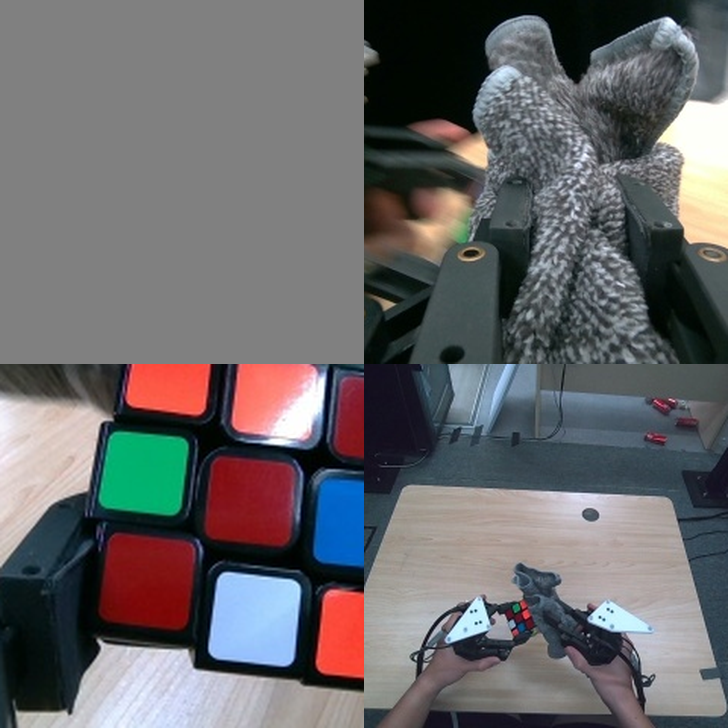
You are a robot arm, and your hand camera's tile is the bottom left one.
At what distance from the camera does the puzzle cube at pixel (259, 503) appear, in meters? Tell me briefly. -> Seen from the camera, the puzzle cube at pixel (259, 503) lies at a depth of 0.085m.
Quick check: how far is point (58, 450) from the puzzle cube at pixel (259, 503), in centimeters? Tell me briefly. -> The real-world distance between point (58, 450) and the puzzle cube at pixel (259, 503) is approximately 32.8cm.
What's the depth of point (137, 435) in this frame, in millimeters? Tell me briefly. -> Point (137, 435) appears at a camera distance of 86mm.
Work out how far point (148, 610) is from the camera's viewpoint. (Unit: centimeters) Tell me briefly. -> The distance from the camera to point (148, 610) is 8.6cm.
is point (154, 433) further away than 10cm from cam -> no
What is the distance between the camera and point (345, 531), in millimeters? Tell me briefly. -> Relative to the camera, point (345, 531) sits at a depth of 85mm.
